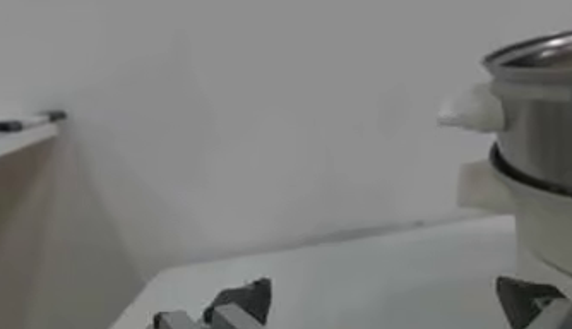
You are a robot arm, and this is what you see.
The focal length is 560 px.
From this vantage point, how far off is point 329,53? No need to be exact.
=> 66 cm.
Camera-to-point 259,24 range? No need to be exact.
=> I'd say 67 cm.
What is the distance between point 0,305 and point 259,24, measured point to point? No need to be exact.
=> The distance is about 53 cm.
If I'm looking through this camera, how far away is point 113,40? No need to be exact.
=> 70 cm or so.
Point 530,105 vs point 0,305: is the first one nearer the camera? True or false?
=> True.
